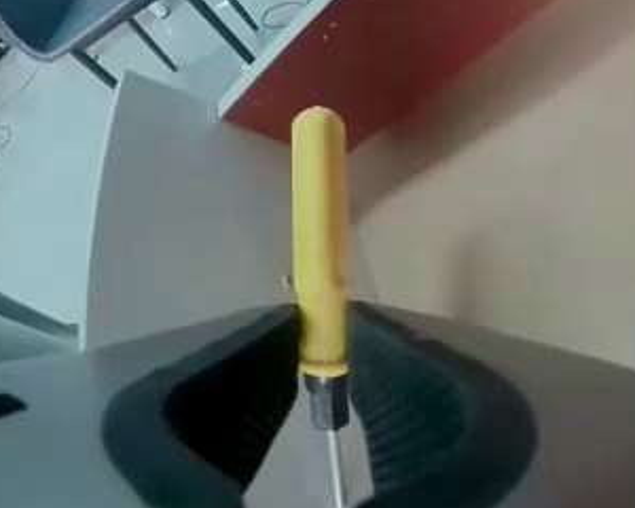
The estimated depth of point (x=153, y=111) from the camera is 134 millimeters.
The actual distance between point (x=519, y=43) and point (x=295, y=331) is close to 183 millimeters.
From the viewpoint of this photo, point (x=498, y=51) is 139 millimeters away.
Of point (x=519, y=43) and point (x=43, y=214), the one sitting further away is point (x=43, y=214).
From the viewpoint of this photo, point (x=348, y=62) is 141 millimeters away.
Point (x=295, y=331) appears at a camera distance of 118 millimeters.
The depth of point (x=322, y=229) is 106 millimeters.
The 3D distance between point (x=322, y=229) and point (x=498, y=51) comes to 147 millimeters.
